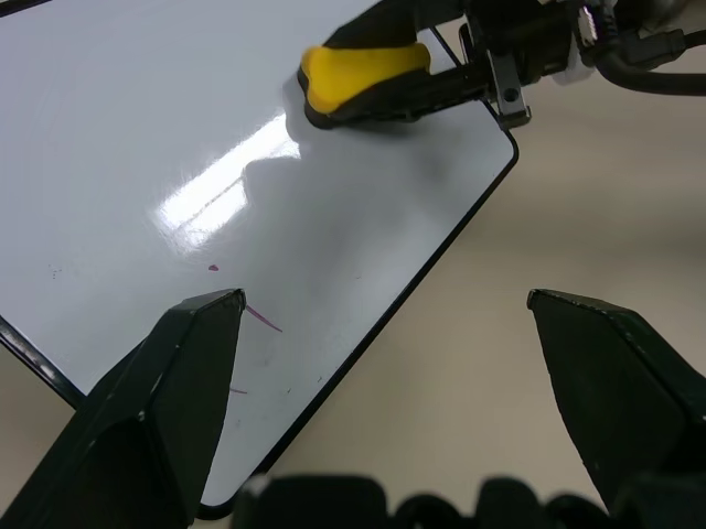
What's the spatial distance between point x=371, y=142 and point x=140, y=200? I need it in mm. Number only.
113
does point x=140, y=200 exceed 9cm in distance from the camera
Yes.
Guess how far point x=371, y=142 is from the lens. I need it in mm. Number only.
218
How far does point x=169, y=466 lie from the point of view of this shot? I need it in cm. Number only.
6.2
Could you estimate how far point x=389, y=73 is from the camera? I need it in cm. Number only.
20.4
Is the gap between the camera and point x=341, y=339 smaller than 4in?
No.
